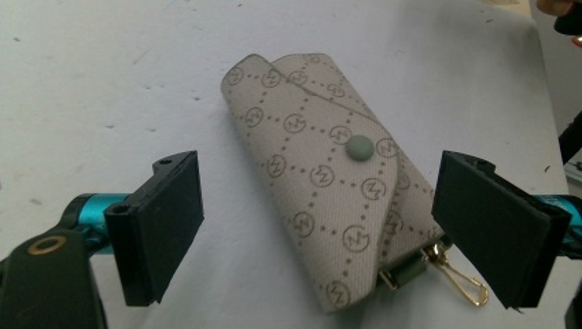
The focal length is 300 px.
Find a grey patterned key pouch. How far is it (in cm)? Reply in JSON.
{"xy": [350, 191], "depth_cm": 10.1}
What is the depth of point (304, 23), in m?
0.196
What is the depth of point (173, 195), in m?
0.082
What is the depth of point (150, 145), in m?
0.136
